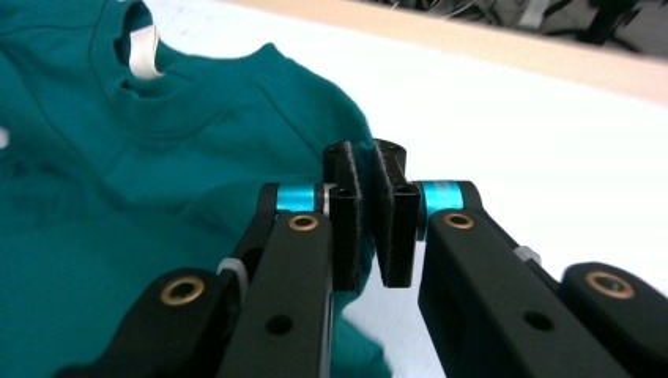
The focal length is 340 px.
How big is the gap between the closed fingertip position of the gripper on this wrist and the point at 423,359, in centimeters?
10.4

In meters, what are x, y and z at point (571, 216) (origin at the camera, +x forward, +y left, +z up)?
(0.201, -0.140, -0.017)

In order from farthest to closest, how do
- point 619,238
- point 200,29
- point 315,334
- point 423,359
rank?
1. point 200,29
2. point 619,238
3. point 423,359
4. point 315,334

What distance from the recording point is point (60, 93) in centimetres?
22.1

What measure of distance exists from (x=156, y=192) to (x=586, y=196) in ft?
0.871

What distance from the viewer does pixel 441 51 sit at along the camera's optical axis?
0.321 meters

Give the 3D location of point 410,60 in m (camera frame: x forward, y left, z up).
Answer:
(0.294, -0.066, 0.110)

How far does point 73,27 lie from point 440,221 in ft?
0.865

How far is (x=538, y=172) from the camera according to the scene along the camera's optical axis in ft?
0.721

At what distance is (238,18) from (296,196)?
0.348 m

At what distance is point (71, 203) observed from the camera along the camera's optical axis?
22.3cm

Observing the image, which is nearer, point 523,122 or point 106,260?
point 106,260

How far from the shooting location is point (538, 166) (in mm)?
222

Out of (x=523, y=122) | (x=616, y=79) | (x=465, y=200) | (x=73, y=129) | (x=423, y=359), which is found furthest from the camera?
(x=616, y=79)

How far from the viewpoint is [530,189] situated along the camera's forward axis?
0.214 metres

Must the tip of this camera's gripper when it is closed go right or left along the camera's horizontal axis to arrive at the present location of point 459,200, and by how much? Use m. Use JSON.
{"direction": "right", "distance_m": 0.024}

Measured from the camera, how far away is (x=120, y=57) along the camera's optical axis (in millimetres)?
220

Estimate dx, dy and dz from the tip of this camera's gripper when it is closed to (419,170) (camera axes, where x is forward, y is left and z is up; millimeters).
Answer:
(119, -49, 18)

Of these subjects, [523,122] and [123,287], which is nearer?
[123,287]

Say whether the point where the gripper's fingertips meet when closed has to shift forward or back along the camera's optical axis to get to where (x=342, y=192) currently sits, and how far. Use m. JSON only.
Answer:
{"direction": "back", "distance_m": 0.021}

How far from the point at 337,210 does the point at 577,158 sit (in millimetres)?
209

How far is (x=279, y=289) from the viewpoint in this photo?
0.189ft

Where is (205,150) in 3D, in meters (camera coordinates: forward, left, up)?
(0.217, 0.081, 0.024)

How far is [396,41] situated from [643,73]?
0.204 meters

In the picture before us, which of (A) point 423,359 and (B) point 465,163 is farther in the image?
(B) point 465,163

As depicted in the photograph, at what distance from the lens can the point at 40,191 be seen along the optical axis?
221 mm

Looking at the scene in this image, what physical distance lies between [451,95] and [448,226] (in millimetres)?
220
